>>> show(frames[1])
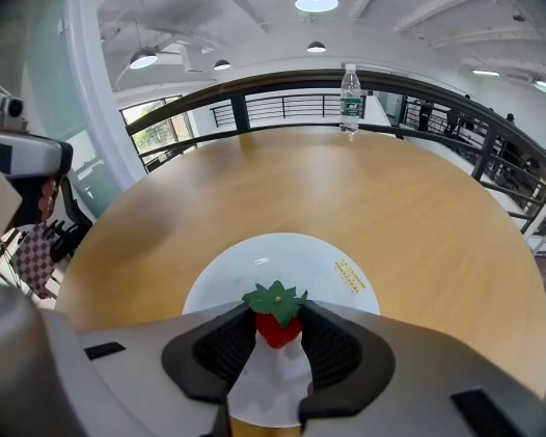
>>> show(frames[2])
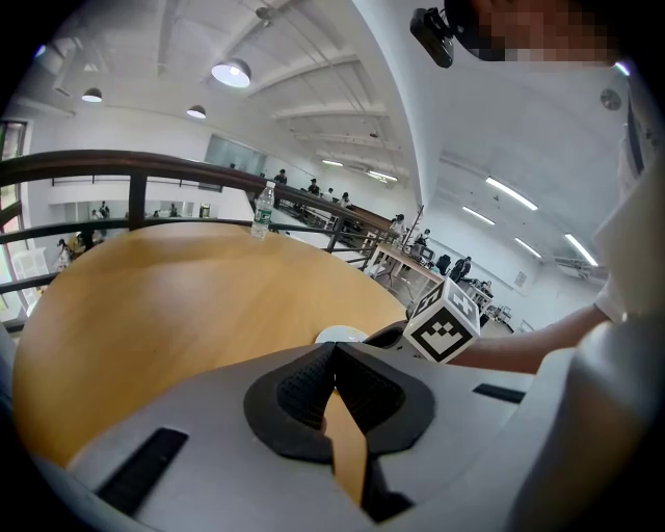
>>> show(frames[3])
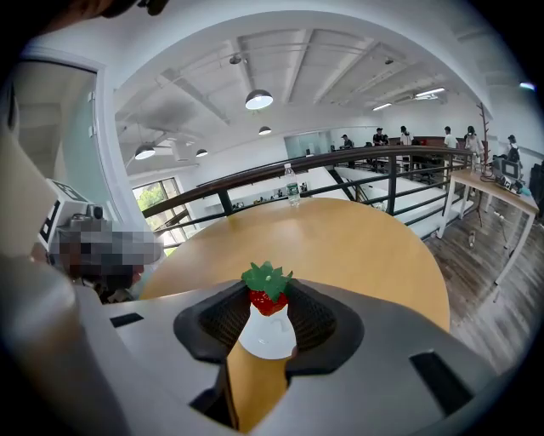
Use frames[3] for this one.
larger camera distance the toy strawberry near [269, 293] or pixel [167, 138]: pixel [167, 138]
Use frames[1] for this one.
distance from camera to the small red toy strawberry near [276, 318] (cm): 9
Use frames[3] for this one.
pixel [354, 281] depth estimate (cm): 24
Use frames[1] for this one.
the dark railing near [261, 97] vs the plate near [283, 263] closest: plate
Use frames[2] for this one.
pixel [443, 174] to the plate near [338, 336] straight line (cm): 570
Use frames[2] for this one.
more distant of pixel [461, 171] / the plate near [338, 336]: pixel [461, 171]
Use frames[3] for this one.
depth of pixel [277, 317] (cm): 21
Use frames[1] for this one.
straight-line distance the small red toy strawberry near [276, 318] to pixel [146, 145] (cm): 572
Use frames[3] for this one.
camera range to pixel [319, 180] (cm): 426
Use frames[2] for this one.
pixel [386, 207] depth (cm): 536
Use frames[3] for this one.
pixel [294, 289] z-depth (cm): 9
